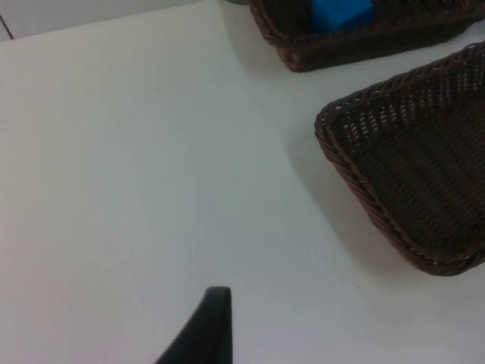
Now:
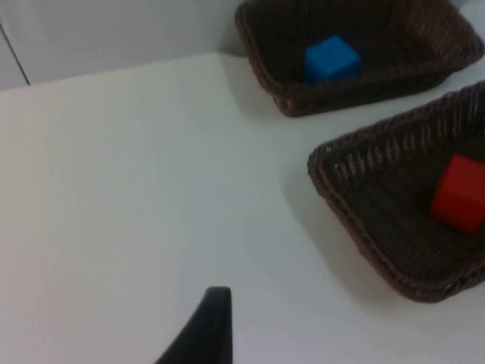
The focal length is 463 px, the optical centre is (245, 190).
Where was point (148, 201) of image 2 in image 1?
[144, 166]
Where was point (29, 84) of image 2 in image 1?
[13, 38]
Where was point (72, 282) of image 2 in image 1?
[64, 253]
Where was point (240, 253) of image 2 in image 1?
[242, 221]
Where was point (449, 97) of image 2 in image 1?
[471, 49]
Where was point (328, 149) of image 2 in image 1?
[338, 108]
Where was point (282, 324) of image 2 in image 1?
[287, 297]
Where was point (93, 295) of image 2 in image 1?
[87, 267]
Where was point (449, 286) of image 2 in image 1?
[468, 257]
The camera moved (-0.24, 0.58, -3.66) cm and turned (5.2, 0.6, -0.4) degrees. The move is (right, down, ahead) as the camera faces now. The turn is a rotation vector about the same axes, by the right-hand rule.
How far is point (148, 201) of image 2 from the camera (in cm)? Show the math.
In image 1: (144, 166)
Lens distortion: small
With the camera's turn undone = (144, 166) rotated by (-5.2, -0.6, 0.4) degrees = (139, 207)
Parallax in x = 139 - 148 = -9 px, too small to triangulate
Depth: about 53.7 cm
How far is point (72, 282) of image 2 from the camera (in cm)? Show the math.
In image 1: (64, 253)
Lens distortion: small
With the camera's turn undone = (64, 253) rotated by (-5.2, -0.6, 0.4) degrees = (55, 295)
Parallax in x = 55 - 72 = -17 px
Pixels from centre = 55 - 245 = -190 px
Depth = (focal length * move right - pixels from centre * move ahead) / parallax = (463 * (-0.24) - (-190) * (-3.66)) / (-17) = (-111.12 - 695.4) / (-17) = -806.52 / (-17) = 47.4 cm
